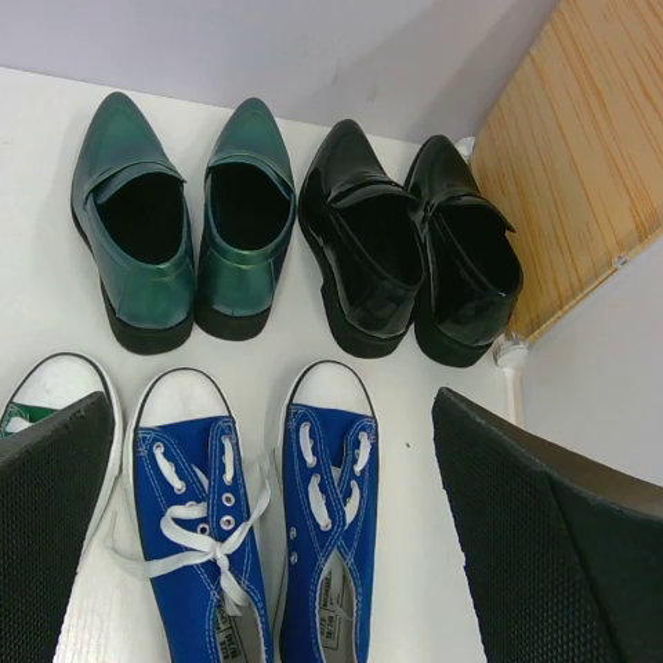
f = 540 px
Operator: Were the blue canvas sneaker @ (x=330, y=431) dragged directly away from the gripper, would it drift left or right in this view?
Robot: right
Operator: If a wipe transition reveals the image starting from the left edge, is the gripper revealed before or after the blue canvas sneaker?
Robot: before
